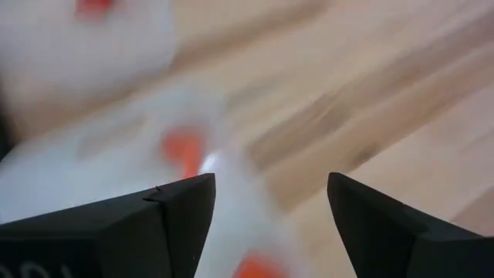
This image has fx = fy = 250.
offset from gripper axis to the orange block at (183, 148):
left 7.6 centimeters / down 3.6 centimeters
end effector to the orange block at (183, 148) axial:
13.4 centimeters
